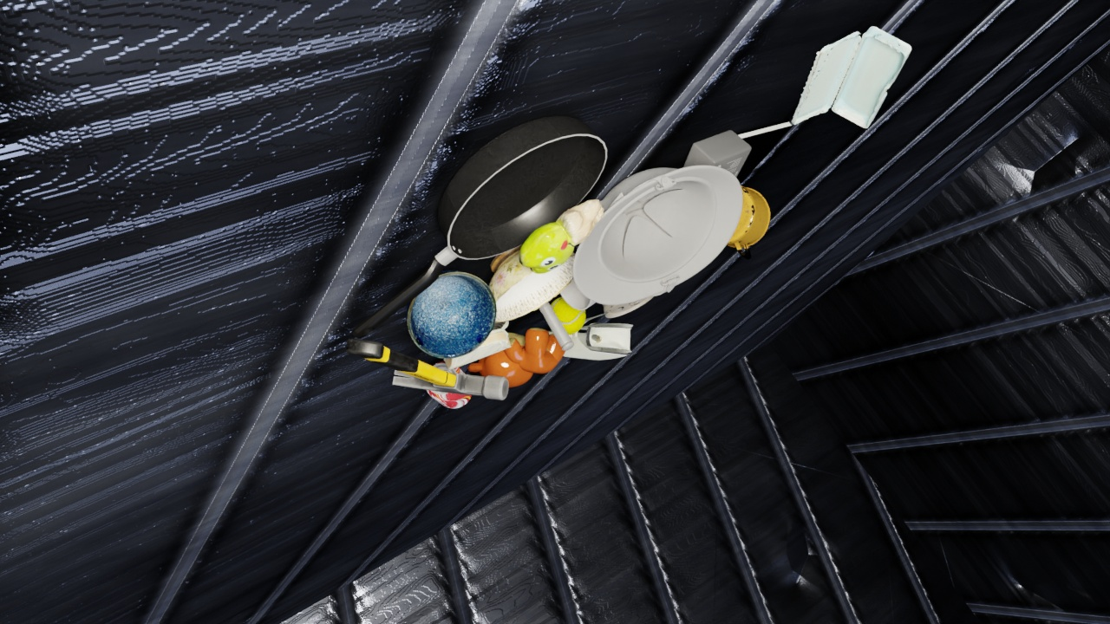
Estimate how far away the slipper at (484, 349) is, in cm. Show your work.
Edges: (444, 362), (508, 332)
Actual size parallel to the image plane ≈ 10.3 cm
Size in pixels = √((508 − 444)² + (362 − 332)²) = 71 px
Focal length ≈ 800 px
Depth = focal length × actual size / size in pixels = 800 × 10.3 / 71 = 116.1 cm
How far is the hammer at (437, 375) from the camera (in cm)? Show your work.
Edges: (349, 352), (506, 396)
Actual size parallel to the image plane ≈ 21.6 cm
Size in pixels = √((506 − 349)² + (396 − 352)²) = 163 px
Depth = focal length × actual size / size in pixels = 800 × 21.6 / 163 = 106.0 cm
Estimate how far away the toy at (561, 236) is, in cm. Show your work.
Edges: (520, 262), (603, 211)
Actual size parallel to the image plane ≈ 11.6 cm
Size in pixels = √((603 − 520)² + (262 − 211)²) = 97 px
Depth = focal length × actual size / size in pixels = 800 × 11.6 / 97 = 95.7 cm
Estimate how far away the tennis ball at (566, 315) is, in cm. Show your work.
Edges: (557, 296), (580, 329)
Actual size parallel to the image plane ≈ 6.7 cm
Size in pixels = √((580 − 557)² + (329 − 296)²) = 40 px
Depth = focal length × actual size / size in pixels = 800 × 6.7 / 40 = 134.0 cm
